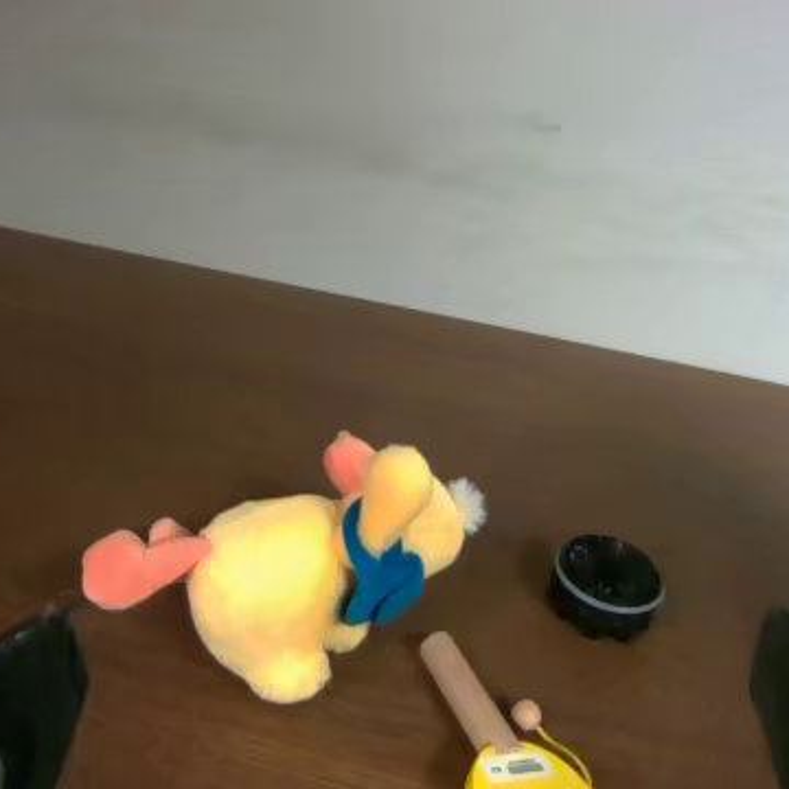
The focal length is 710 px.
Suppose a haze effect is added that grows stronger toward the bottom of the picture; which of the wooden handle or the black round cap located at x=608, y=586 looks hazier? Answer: the wooden handle
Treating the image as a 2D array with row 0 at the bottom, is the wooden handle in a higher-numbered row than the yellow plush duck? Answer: no
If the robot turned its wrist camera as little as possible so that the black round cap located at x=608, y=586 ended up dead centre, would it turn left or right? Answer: right
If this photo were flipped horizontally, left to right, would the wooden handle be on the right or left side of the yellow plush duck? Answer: left
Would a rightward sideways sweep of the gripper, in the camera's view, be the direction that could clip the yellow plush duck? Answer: no
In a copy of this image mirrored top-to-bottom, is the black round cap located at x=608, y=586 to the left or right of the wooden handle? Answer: right
